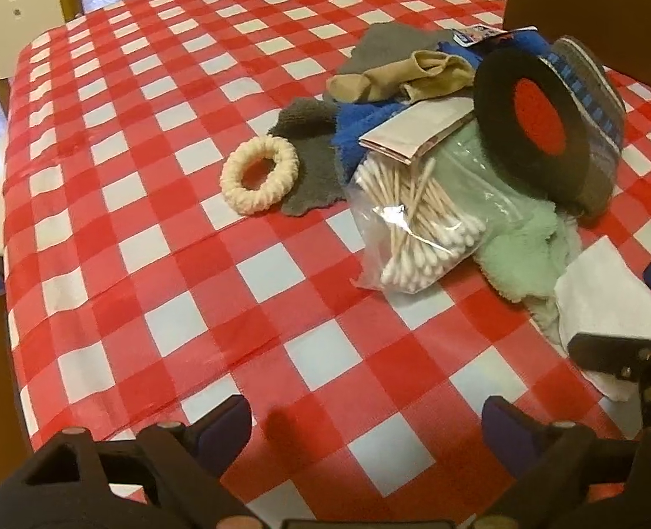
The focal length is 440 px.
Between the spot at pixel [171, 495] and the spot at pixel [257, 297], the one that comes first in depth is the spot at pixel [171, 495].
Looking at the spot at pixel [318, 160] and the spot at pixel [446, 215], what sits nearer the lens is the spot at pixel [446, 215].
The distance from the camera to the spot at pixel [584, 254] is 21.2 centimetres.
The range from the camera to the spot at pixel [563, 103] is 21.6 centimetres.
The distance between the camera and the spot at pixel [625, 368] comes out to 14.3 centimetres.
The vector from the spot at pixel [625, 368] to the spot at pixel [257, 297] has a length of 17.2 centimetres.
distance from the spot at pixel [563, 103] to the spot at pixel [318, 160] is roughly 15.1 centimetres
